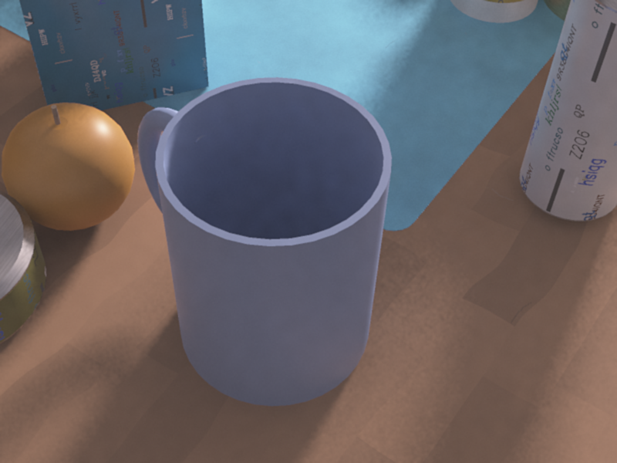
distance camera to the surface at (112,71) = 491 millimetres
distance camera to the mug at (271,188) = 409 millimetres
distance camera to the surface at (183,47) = 496 millimetres
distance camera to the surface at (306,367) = 371 millimetres
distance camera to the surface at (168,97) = 518 millimetres
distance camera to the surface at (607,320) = 425 millimetres
